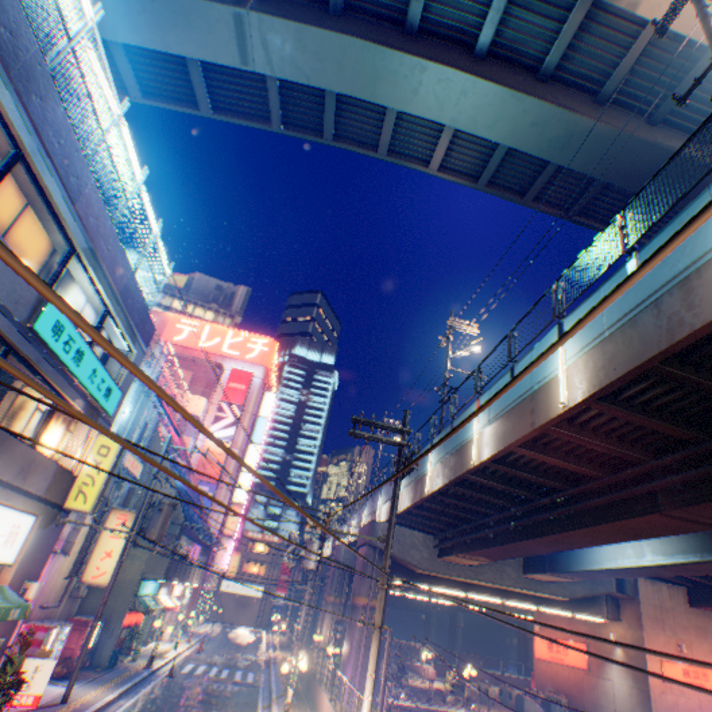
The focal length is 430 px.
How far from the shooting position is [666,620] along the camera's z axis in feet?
81.0

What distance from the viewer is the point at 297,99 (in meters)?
21.2

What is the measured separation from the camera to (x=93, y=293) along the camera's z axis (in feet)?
43.6

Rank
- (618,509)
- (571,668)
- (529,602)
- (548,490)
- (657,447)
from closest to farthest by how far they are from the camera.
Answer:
(657,447) → (618,509) → (548,490) → (529,602) → (571,668)

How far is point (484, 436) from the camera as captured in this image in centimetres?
1411

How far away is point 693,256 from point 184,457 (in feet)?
124

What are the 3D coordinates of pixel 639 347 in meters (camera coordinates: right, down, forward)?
(5.46, -0.14, 8.07)

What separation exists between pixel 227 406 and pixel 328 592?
76.7 ft

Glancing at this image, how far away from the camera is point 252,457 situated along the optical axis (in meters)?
49.7

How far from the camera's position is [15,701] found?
12086 millimetres

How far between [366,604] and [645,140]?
26022 millimetres

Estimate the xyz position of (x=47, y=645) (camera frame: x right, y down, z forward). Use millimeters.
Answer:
(-11856, 11224, 16451)

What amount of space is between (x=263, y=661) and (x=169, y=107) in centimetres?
3682

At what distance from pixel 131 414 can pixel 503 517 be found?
17525mm

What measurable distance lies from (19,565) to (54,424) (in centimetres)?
390

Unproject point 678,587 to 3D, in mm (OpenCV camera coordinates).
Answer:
(20778, 14933, 25848)

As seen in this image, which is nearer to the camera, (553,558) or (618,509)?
(618,509)

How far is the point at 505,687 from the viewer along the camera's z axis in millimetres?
28752

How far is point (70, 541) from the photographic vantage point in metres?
17.2

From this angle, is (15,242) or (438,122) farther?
(438,122)

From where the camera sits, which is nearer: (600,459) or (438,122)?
(600,459)

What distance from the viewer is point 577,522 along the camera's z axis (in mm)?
13419

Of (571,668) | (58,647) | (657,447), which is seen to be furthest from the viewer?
(571,668)
